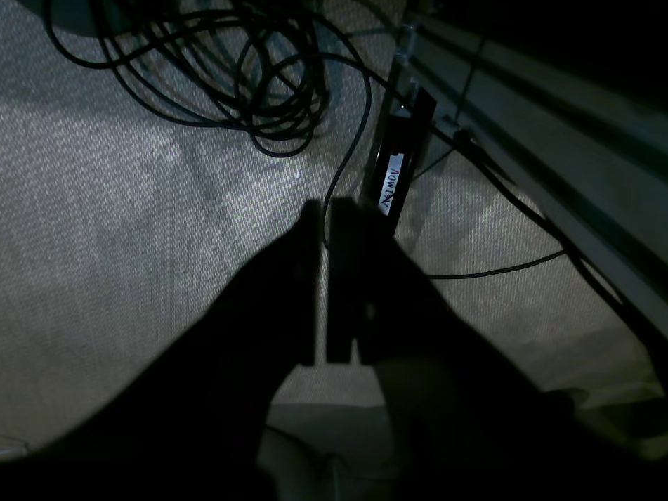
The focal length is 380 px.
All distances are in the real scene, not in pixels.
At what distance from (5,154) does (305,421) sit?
3.220 feet

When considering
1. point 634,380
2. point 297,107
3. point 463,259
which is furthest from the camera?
point 634,380

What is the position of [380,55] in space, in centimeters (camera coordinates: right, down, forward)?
(7.0, -29.4, 57.5)

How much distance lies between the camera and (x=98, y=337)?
0.892 metres

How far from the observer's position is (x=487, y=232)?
761 mm

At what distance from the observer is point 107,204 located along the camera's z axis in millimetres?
708

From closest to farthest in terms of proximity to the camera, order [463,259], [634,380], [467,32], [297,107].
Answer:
1. [467,32]
2. [297,107]
3. [463,259]
4. [634,380]

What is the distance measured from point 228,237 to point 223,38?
344mm

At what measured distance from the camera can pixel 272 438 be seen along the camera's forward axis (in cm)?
119.5

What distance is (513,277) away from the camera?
32.79 inches

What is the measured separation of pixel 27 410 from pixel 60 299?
0.468 meters

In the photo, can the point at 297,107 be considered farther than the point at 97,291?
No

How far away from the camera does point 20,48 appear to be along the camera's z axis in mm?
570

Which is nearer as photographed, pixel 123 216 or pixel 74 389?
pixel 123 216

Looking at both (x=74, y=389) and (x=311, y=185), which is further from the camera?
(x=74, y=389)

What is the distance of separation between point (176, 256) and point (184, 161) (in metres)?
0.206

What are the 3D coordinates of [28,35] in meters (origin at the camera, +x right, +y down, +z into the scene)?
(-0.447, -0.314, 0.561)

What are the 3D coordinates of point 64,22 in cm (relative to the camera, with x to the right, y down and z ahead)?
(-37.6, -31.9, 53.8)

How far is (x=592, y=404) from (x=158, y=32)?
1373 millimetres

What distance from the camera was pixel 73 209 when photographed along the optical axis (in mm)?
713

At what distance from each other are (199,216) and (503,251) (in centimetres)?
61.2

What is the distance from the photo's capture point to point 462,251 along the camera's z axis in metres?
0.785

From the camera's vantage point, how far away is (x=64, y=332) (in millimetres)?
882
